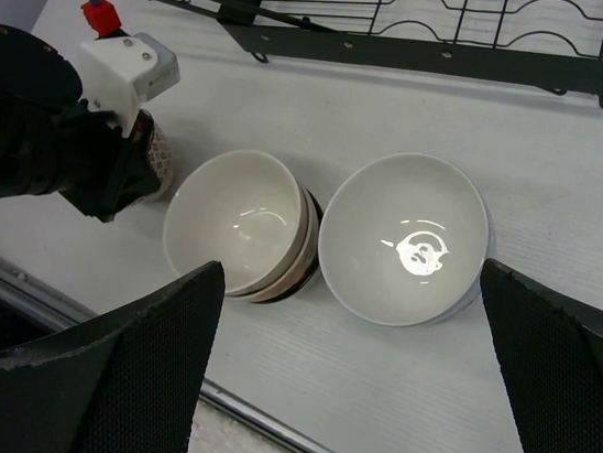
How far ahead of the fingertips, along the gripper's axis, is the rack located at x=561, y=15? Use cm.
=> 31.1 cm
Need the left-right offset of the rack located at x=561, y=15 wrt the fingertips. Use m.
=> right 0.191 m
